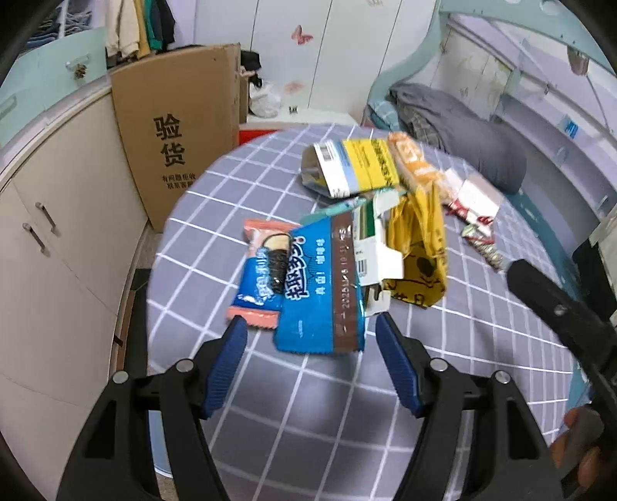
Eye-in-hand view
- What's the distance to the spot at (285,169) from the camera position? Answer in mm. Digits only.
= 261
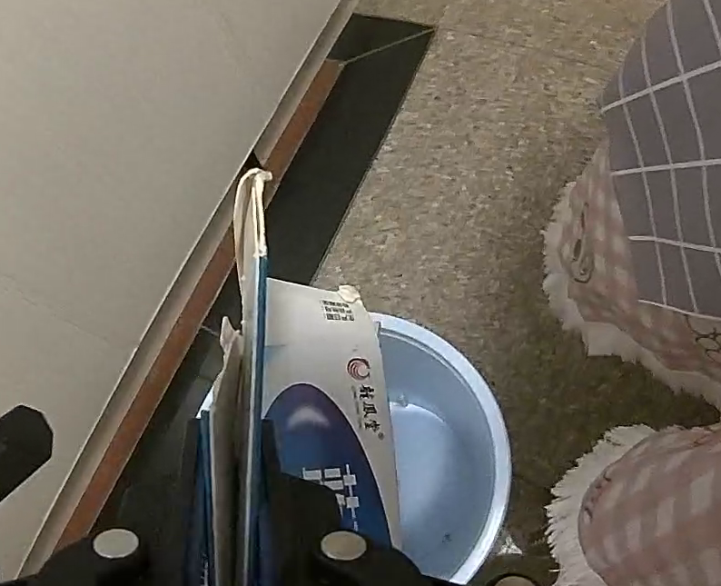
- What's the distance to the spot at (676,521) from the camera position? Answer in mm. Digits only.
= 155
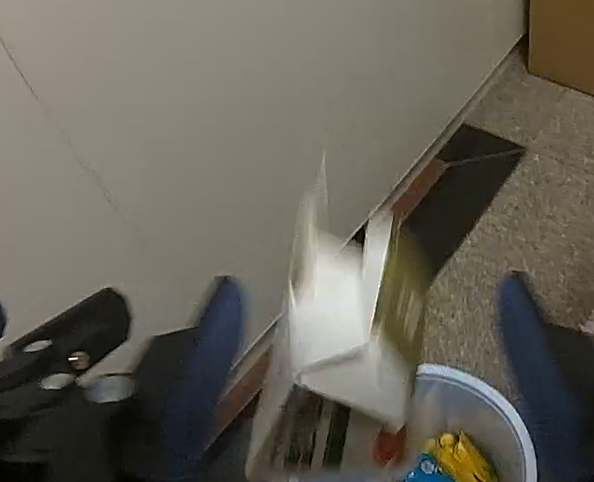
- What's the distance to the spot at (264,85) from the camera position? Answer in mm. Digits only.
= 595
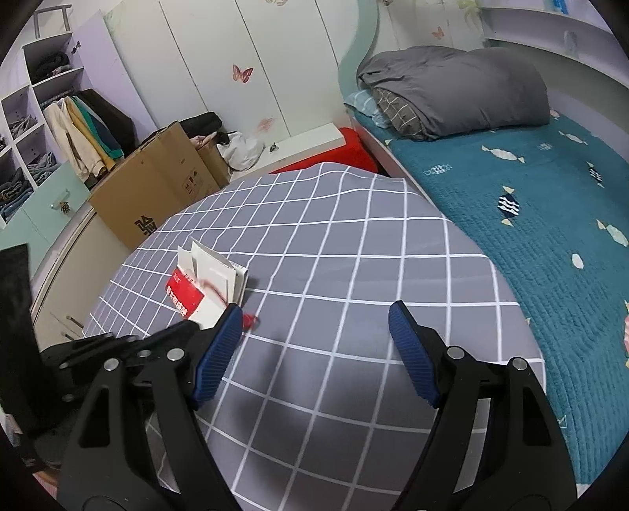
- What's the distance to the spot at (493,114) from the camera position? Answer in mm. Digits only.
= 665
